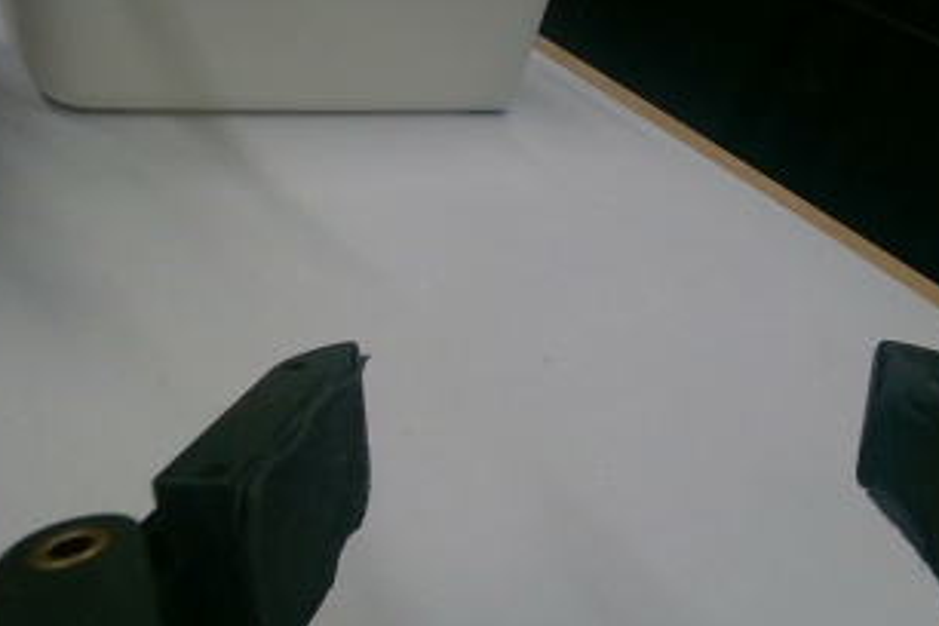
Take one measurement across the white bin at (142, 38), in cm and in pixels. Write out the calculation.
True span ≈ 25.9 cm
Edges: (13, 39), (532, 39)
Apparent span = 532 - 13 = 519 px
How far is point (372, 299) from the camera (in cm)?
26.2
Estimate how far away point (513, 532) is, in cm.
20.0
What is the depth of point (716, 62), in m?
1.554
